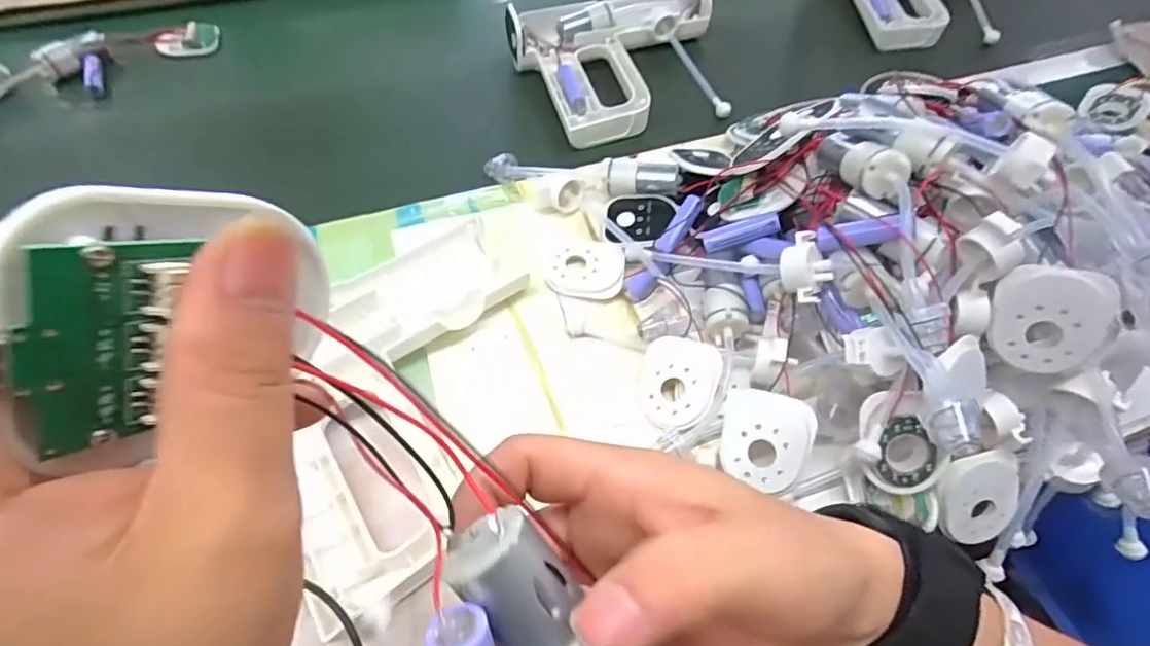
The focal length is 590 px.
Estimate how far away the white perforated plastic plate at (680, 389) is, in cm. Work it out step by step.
Opposite edges: (676, 336), (676, 430)
Real span ≈ 5.9 cm
Span in the image = 430 - 336 = 94 px
Distance = focal length × real span / span in the image = 590 × 5.9 / 94 = 37.0 cm
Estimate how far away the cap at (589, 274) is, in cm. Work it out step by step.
Opposite edges: (543, 270), (625, 270)
Real span ≈ 5.9 cm
Span in the image = 625 - 543 = 82 px
Distance = focal length × real span / span in the image = 590 × 5.9 / 82 = 42.5 cm
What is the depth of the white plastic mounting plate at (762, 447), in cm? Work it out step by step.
Opposite edges: (768, 391), (768, 493)
Real span ≈ 5.9 cm
Span in the image = 493 - 391 = 102 px
Distance = focal length × real span / span in the image = 590 × 5.9 / 102 = 34.1 cm
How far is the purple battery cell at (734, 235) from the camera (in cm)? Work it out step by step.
Opposite edges: (702, 244), (779, 221)
Real span ≈ 5.4 cm
Span in the image = √((779 - 702)² + (244 - 221)²) = 80 px
Distance = focal length × real span / span in the image = 590 × 5.4 / 80 = 39.8 cm
